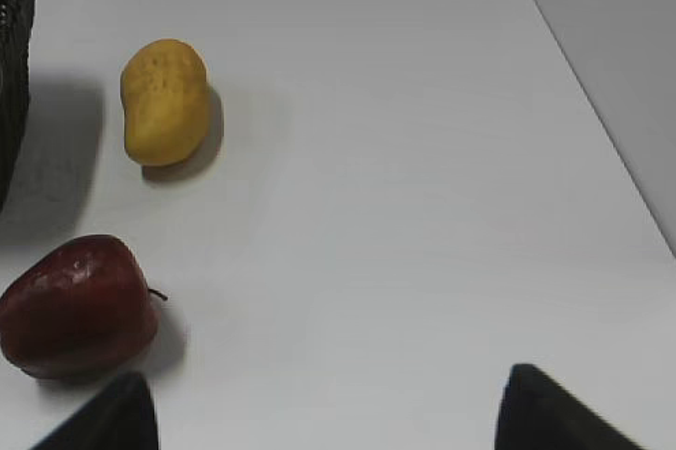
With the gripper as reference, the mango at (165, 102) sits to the left.
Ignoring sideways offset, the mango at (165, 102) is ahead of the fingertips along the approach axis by 360 millimetres.
